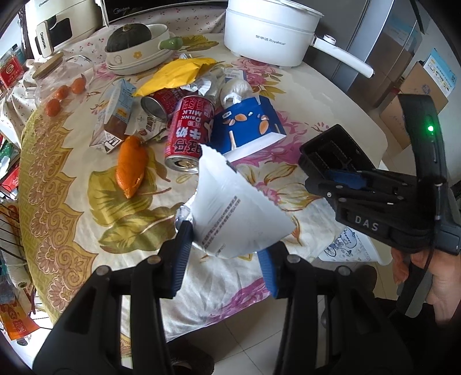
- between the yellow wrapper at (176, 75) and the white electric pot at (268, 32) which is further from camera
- the white electric pot
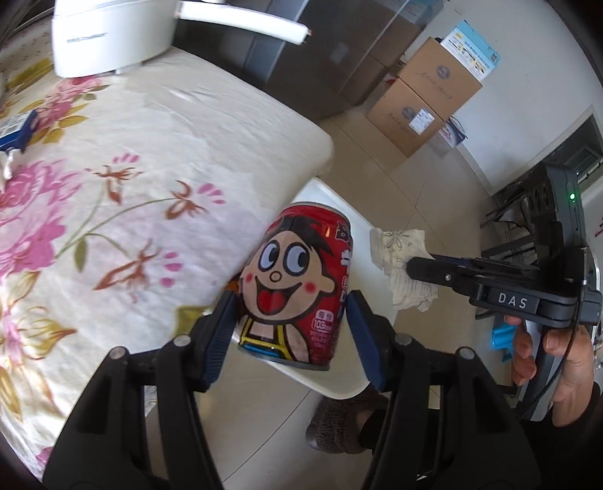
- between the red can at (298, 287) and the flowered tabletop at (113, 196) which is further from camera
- the flowered tabletop
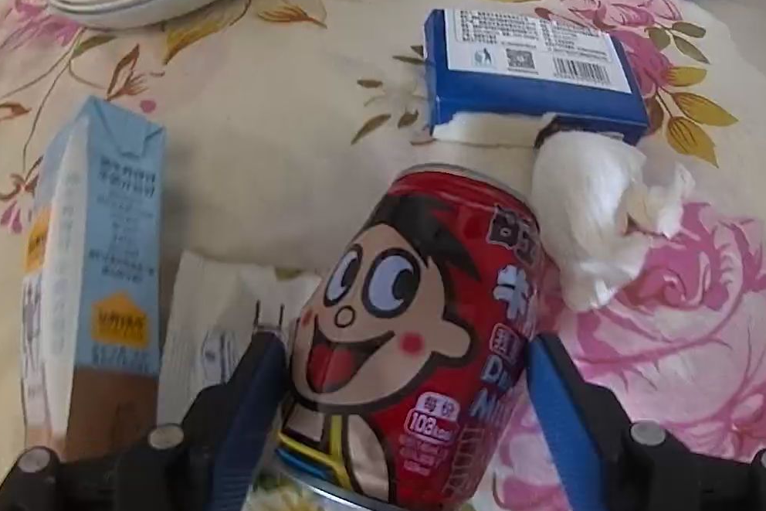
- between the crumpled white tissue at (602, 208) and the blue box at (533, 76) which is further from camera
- the blue box
